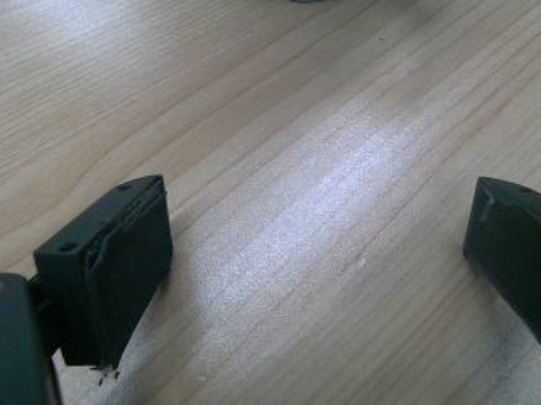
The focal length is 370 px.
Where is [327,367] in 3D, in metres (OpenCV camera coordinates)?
(0.014, 0.041, 0.089)

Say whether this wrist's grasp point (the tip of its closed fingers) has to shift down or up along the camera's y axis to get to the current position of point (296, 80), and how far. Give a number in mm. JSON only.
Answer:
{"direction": "up", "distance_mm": 38}

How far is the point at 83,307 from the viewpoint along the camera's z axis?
0.06m

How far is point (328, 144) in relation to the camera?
0.12m

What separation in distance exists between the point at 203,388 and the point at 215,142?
0.230 feet

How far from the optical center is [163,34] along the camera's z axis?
0.14 meters

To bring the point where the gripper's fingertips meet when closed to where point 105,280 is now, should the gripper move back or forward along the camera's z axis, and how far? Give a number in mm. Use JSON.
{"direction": "back", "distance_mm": 40}

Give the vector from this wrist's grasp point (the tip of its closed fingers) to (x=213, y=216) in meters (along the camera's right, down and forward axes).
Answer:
(-0.028, 0.009, 0.000)

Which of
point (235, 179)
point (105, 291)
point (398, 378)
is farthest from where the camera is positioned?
point (235, 179)

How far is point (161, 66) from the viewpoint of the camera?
0.13 m

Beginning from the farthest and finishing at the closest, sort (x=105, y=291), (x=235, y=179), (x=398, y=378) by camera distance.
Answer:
(x=235, y=179) > (x=398, y=378) > (x=105, y=291)

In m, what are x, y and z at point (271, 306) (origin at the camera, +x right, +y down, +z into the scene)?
(0.000, 0.027, 0.096)

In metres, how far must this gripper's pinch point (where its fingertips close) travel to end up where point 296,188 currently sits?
0.005

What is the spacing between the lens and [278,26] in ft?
0.46

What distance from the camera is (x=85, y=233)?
67 mm

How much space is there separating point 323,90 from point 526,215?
7.9 cm

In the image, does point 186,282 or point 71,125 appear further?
point 71,125

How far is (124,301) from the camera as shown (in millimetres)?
73

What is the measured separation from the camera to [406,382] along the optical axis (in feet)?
0.28

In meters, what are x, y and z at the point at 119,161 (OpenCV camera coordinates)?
(-0.046, -0.013, 0.117)

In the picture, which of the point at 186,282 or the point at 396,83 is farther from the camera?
the point at 396,83

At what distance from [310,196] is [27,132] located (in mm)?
93

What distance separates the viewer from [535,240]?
2.45 inches

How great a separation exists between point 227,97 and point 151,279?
6.8 cm

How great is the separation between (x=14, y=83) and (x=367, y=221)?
127 millimetres

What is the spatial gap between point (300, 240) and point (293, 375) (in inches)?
1.37
